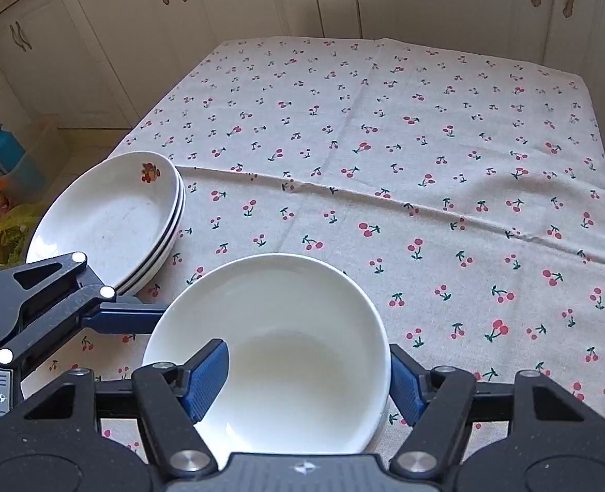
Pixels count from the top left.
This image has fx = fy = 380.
Operator: Guess how far pixel x=358, y=61 is from the lens. Measure in cm. A rough figure will do. Digits only.
Robot: 45
Operator: Guess how far the plain white bowl seen at x=275, y=349 is from the lens. Measure in cm. A rough figure will do. Digits only.
Robot: 16
Operator: Guess how far pixel x=591, y=67 is from the lens. Measure in cm. A rough figure will do. Digits only.
Robot: 52
